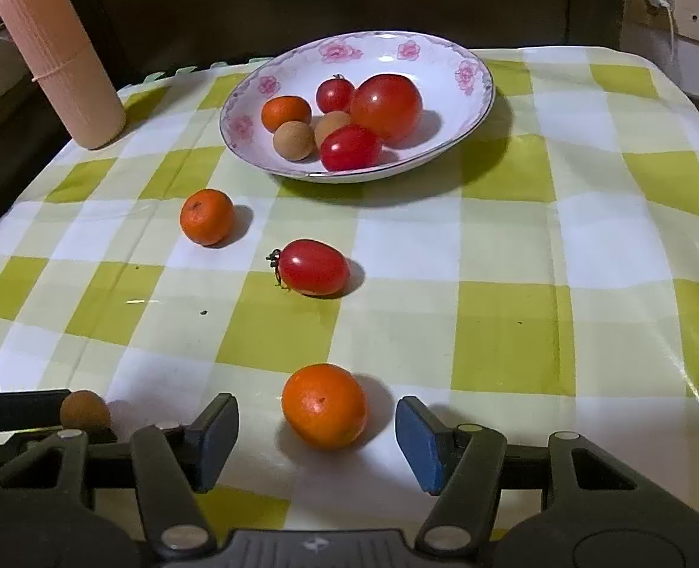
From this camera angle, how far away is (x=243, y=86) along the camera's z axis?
1.012ft

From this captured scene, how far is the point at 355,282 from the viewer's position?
229 millimetres

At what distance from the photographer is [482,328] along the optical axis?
201 millimetres

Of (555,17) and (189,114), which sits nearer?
(555,17)

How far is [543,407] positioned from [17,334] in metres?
0.317

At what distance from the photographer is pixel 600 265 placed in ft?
0.666

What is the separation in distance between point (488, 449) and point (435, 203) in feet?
0.602

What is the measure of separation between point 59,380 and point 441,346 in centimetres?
21.2

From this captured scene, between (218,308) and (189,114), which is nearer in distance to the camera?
(218,308)

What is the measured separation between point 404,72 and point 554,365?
0.812 feet

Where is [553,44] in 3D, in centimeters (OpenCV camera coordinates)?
(17.9, -20.7, 31.7)

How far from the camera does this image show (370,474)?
0.170 m

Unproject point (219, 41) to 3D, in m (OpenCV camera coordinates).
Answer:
(-0.127, -0.250, 0.395)

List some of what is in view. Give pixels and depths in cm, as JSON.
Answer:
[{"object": "round orange tangerine", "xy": [325, 405], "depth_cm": 14.9}]

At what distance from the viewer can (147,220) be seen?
28.5 cm

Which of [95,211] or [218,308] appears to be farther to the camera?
[95,211]

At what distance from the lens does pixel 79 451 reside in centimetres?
7.2

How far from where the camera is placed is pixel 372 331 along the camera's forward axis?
210mm
